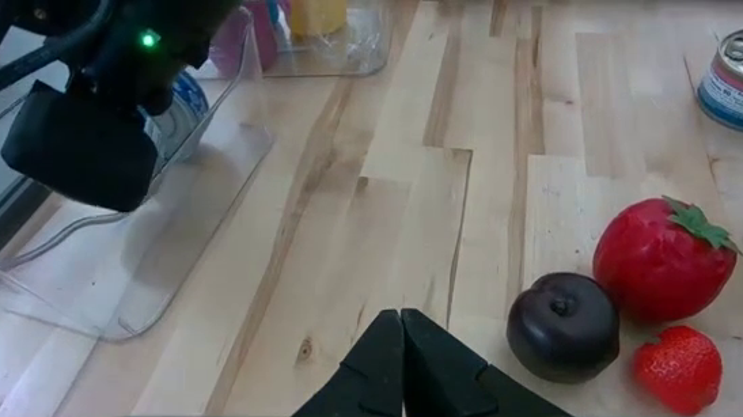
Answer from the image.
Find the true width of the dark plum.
5.7 cm
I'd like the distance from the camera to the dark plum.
22.0 cm
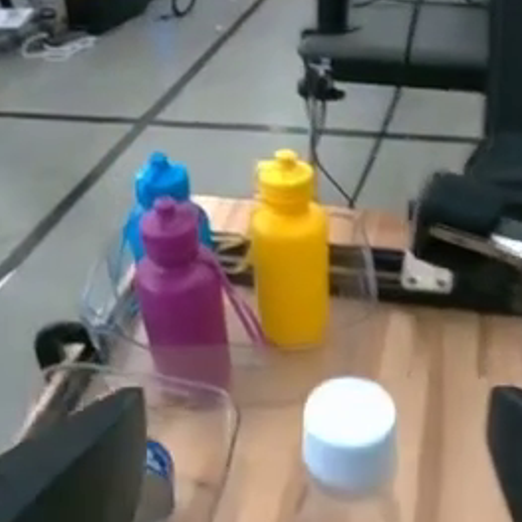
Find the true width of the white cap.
2.9 cm
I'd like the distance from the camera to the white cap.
20.5 cm
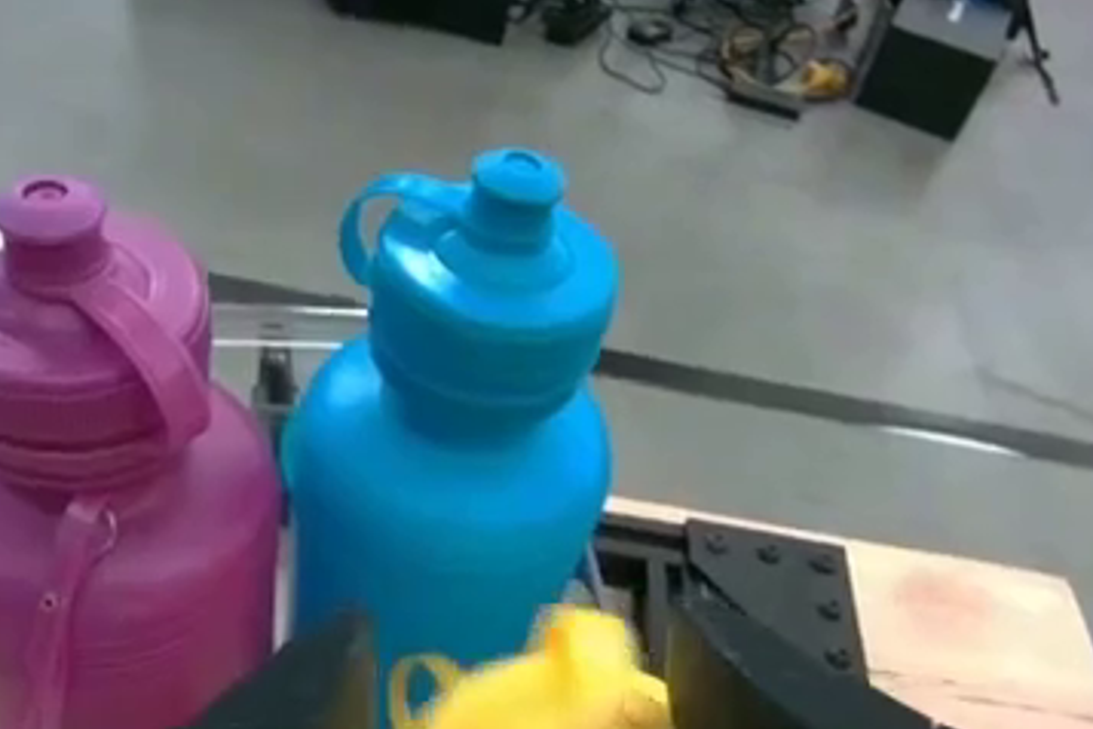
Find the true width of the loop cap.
4.8 cm
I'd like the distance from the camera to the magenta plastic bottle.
17.5 cm
